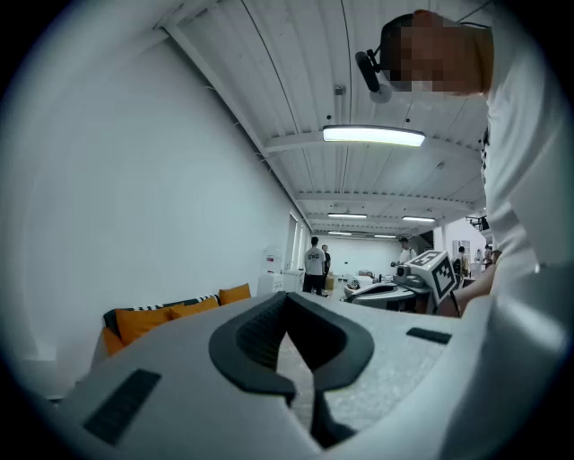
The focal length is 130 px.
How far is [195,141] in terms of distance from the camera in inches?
40.54

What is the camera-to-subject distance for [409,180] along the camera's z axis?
2.337m

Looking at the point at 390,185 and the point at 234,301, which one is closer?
the point at 234,301

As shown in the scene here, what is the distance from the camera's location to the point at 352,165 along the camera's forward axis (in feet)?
7.928

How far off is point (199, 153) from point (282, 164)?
6.232 feet

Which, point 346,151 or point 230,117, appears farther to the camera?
point 346,151

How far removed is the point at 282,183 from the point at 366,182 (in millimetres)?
2011

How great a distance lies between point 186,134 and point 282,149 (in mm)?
1412

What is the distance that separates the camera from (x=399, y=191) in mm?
2854

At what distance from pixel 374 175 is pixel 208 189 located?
3.095 meters

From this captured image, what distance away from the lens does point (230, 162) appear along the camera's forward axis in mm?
1585

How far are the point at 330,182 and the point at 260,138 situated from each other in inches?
78.09

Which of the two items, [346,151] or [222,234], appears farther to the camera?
[346,151]

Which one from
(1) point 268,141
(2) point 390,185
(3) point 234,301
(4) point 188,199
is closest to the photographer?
(4) point 188,199

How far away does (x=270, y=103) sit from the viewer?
1.410 meters

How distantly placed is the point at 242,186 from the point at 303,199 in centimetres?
226.2

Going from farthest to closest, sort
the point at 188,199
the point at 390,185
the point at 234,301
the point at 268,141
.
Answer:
the point at 390,185, the point at 268,141, the point at 234,301, the point at 188,199

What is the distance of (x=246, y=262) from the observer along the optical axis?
1.962 m

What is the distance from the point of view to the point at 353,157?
7.242 ft

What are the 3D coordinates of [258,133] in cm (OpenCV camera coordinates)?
(-43.9, -146.0, 180.8)

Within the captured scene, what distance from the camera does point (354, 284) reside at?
3668mm

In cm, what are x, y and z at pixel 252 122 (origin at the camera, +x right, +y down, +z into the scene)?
(-50.1, -152.2, 162.5)

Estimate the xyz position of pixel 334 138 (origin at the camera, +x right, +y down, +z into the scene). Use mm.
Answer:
(564, -1064, 1387)
